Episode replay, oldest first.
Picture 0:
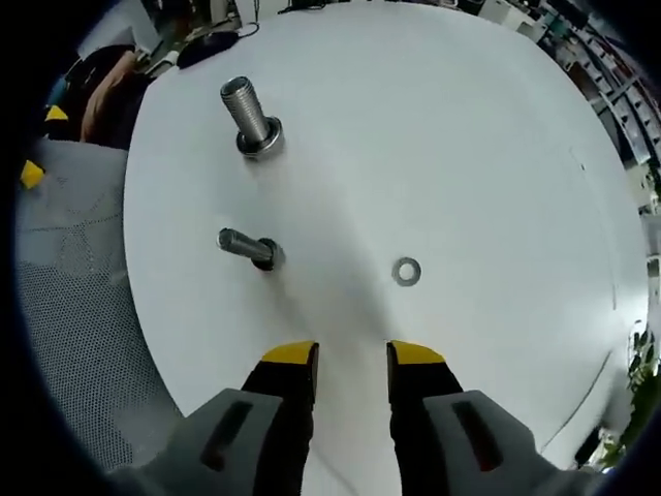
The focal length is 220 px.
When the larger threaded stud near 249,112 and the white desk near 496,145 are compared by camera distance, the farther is the white desk.
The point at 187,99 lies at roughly 6.8 inches from the camera.
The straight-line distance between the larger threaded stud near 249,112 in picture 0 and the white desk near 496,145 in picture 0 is 8.9 inches.
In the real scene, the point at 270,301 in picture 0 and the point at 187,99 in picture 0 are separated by 10.7 inches, point to point.
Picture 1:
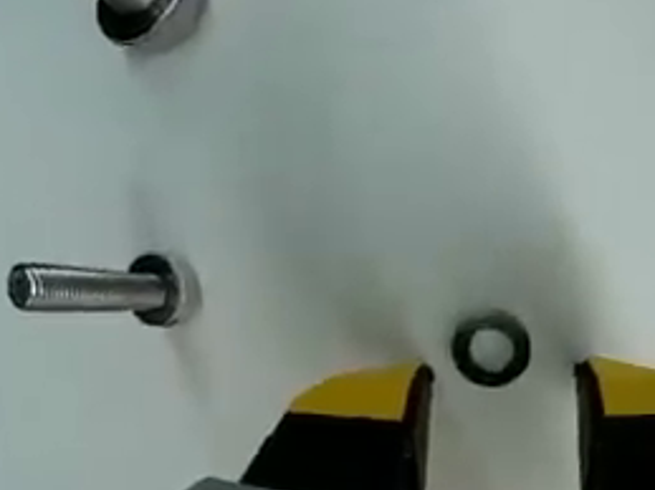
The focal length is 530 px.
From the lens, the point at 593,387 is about 3.7 inches away.
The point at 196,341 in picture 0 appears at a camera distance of 5.3 inches.
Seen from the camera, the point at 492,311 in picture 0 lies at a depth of 5.7 inches.
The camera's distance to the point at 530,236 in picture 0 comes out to 6.1 inches.
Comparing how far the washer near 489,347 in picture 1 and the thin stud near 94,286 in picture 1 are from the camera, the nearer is the thin stud.
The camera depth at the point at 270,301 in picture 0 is 5.6 inches.
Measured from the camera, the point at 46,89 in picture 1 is 7.3 inches away.
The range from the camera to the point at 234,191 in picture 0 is 6.0 inches.
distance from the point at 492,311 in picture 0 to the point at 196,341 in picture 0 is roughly 9.6 inches
